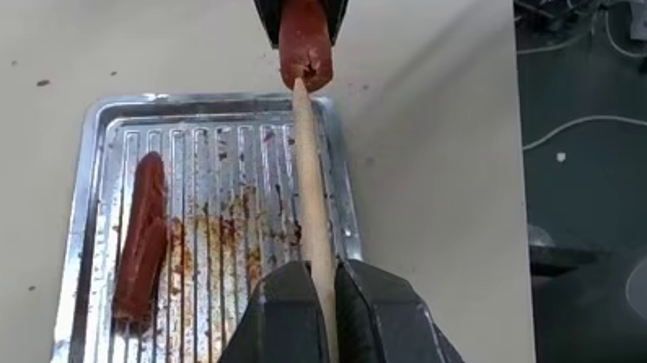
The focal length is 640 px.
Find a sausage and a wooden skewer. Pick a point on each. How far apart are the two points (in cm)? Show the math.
Sausage: pixel (305, 51), depth ~ 17.2 cm
Wooden skewer: pixel (316, 248), depth ~ 10.4 cm
Offset across the image ~ 5.3 cm
Depth offset = 17.2 - 10.4 = 6.8 cm
Total distance = sqrt(offset across the image**2 + depth offset**2) = sqrt(5.3**2 + 6.8**2) = 8.6 cm
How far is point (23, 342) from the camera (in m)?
0.288
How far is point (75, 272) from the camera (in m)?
0.297
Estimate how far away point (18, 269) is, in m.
0.312
